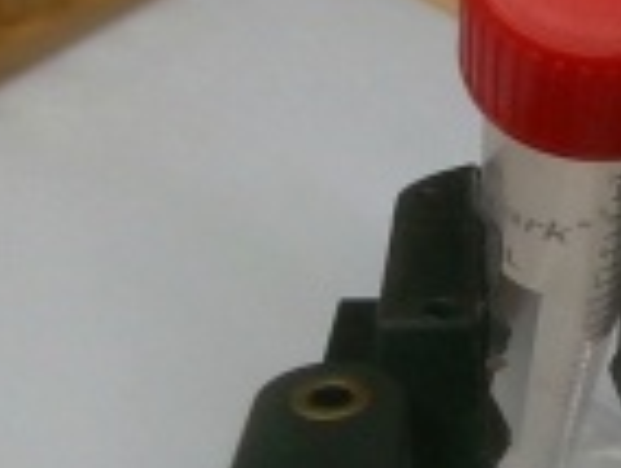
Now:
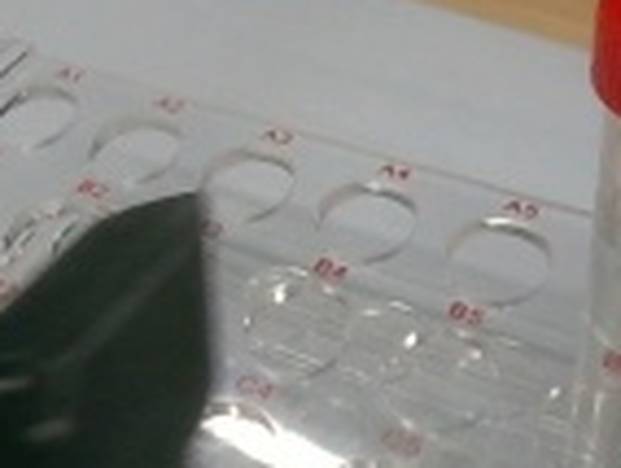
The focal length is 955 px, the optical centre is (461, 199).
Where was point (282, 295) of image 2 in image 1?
out of view
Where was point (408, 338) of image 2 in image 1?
out of view
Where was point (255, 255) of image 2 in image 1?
out of view
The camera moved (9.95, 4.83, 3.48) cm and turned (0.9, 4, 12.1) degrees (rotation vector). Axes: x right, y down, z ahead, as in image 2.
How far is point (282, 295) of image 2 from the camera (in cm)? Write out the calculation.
Match in image 1: out of view, so can't triangulate
Estimated depth ≈ 15.3 cm
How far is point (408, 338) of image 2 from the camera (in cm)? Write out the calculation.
Match in image 1: out of view, so can't triangulate
Estimated depth ≈ 14.6 cm
